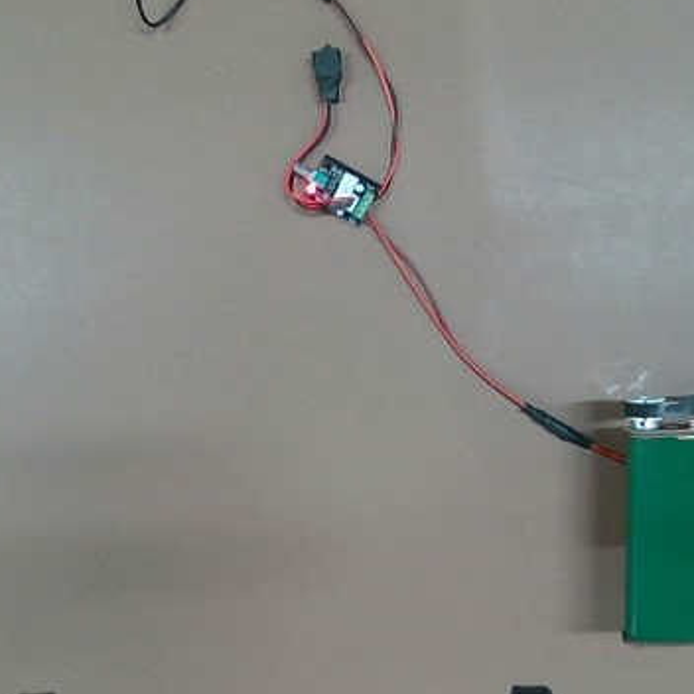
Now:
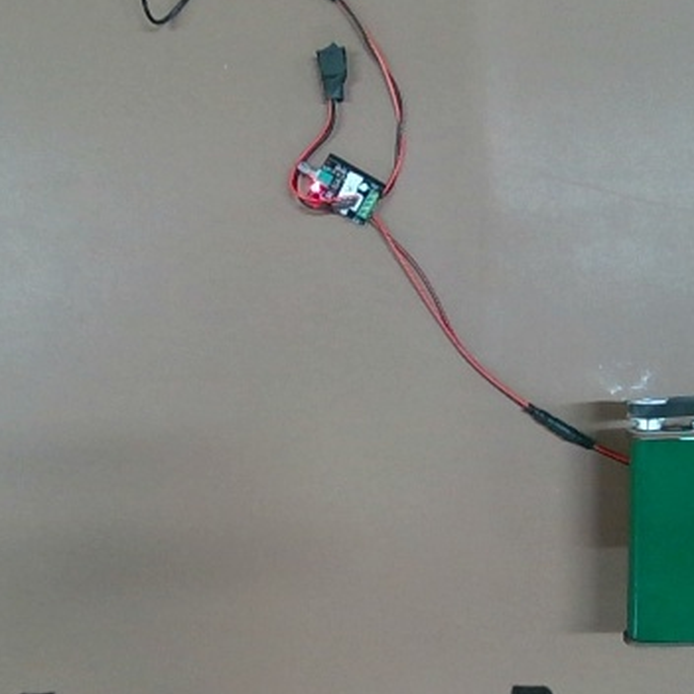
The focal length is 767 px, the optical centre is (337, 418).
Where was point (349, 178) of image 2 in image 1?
[345, 179]
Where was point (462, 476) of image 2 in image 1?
[459, 476]
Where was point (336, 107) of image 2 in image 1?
[331, 108]
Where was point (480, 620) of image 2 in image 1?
[478, 619]
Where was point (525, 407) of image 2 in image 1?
[522, 406]
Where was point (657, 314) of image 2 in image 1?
[654, 313]
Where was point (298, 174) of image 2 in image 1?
[294, 175]
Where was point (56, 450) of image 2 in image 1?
[54, 452]
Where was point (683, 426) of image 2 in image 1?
[680, 425]
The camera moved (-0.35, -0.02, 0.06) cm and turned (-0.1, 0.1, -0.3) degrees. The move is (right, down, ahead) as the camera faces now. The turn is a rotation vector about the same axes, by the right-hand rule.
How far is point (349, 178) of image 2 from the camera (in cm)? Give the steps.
Same point in image 1: (345, 179)
Lens distortion: small
Corrected for the turn = (345, 179) rotated by (0.1, -0.1, 0.3) degrees = (345, 178)
Shift in x = 345 - 349 = -4 px, too small to triangulate
Depth ≈ 56.9 cm
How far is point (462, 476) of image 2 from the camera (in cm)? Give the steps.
Same point in image 1: (459, 476)
Lens distortion: small
Corrected for the turn = (459, 476) rotated by (0.1, -0.1, 0.3) degrees = (457, 475)
Shift in x = 457 - 462 = -5 px, too small to triangulate
Depth ≈ 60.7 cm
